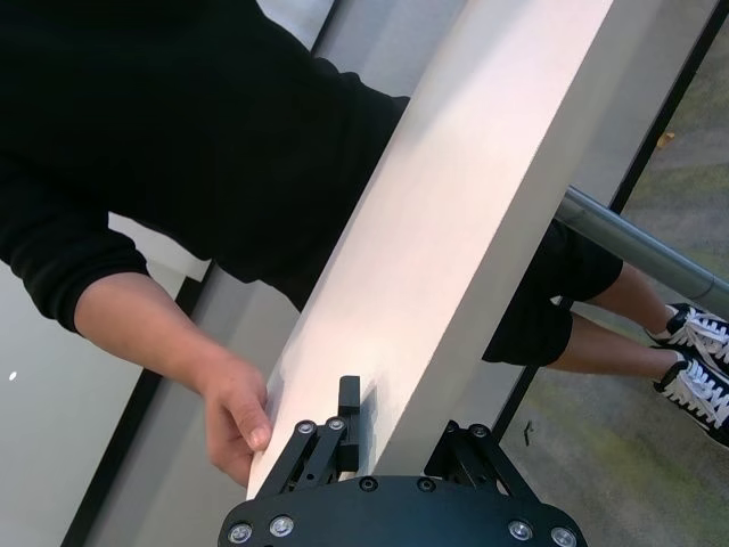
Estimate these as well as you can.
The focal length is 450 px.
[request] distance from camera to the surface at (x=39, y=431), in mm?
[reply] 1188mm
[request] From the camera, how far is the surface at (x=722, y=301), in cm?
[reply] 38.9cm
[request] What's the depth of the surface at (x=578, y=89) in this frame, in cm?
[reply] 16.8cm
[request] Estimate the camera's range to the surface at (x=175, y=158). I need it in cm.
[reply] 52.1cm
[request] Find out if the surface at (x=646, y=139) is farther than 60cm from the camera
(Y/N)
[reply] Y
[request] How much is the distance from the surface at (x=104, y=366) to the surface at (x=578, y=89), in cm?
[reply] 132.3cm
